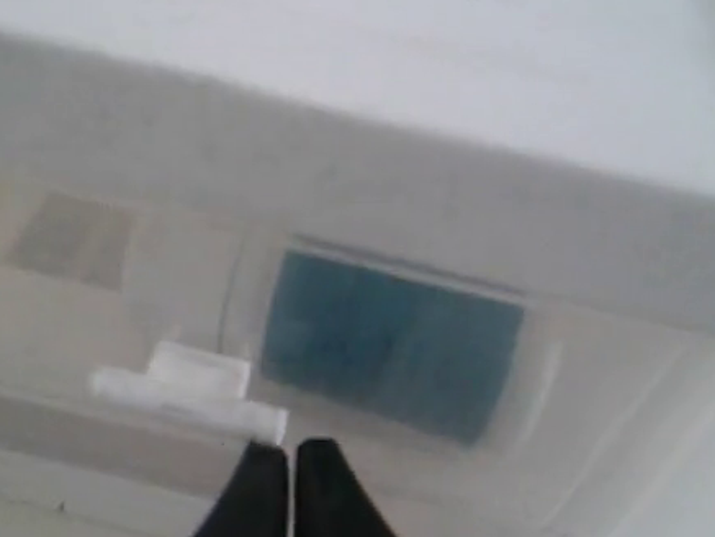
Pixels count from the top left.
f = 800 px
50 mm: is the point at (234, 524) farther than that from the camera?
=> yes
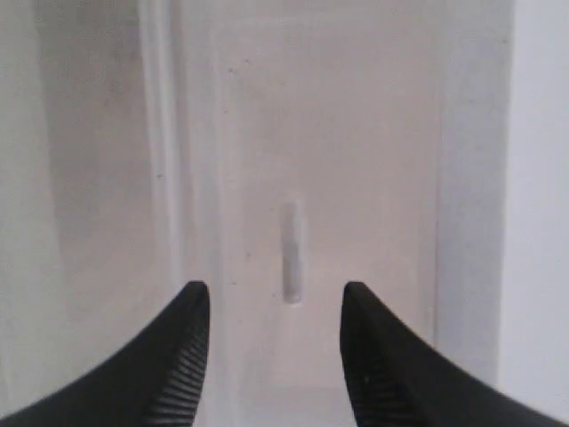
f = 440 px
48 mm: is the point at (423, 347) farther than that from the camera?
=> yes
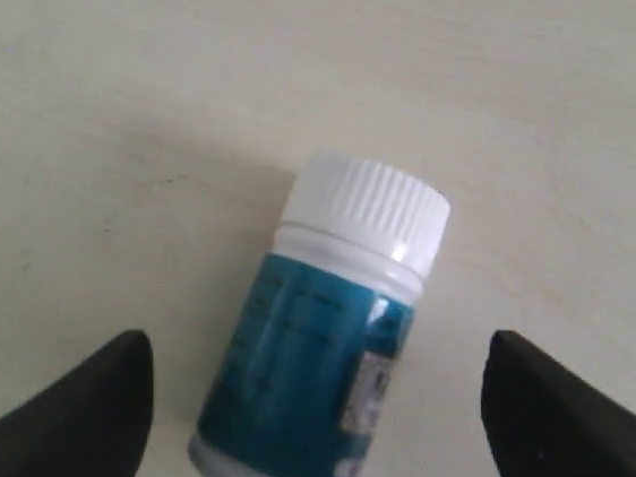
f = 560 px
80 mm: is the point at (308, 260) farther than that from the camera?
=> yes
